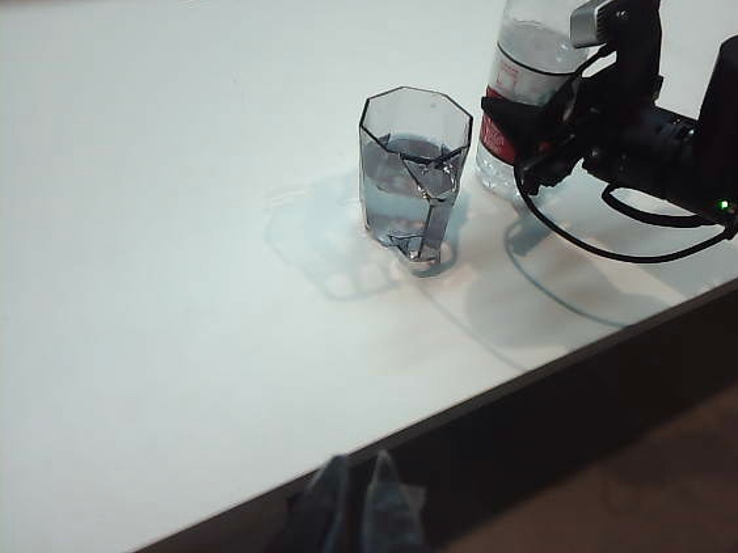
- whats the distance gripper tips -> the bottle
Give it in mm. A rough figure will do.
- 377mm
